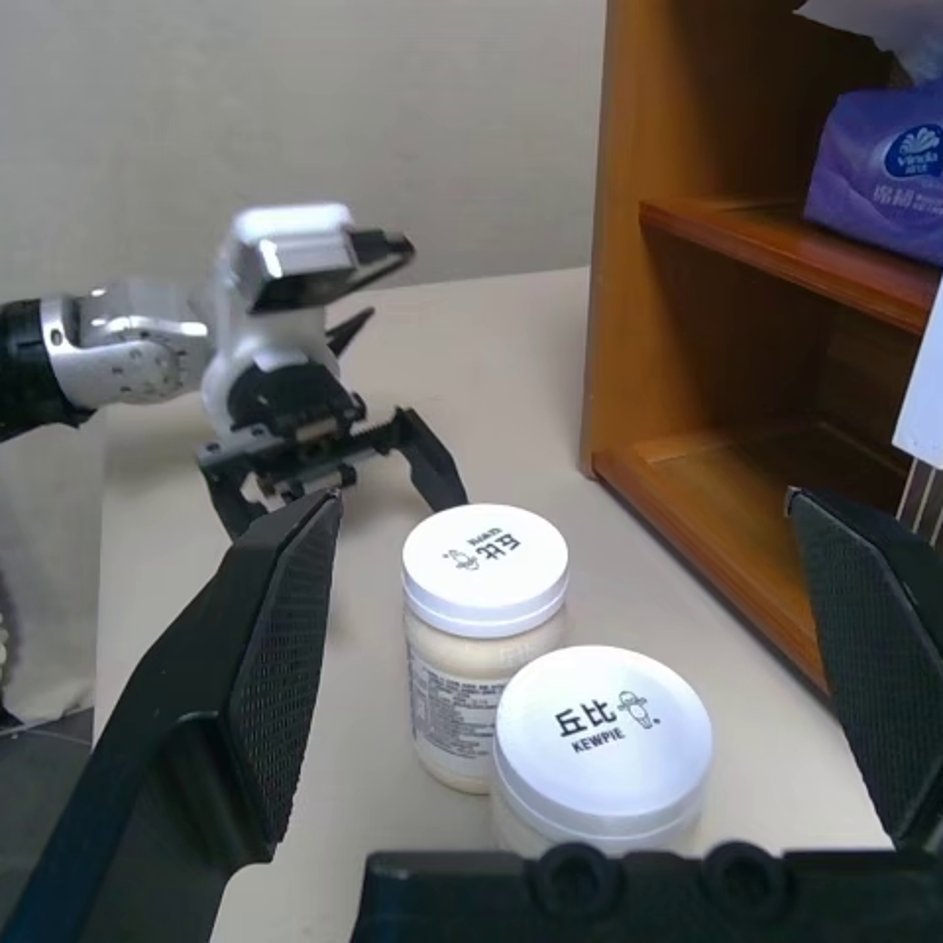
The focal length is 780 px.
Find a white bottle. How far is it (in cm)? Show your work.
Position in the image: (602, 731)
Endpoints: (496, 752), (712, 752)
Apparent span = 712 - 496 = 216 px
Physical span ~ 5.4 cm
Depth = focal length * physical span / apparent span = 780 * 5.4 / 216 = 19.5 cm
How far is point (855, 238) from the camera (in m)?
0.320
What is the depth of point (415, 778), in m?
0.288
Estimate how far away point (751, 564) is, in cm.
35.5
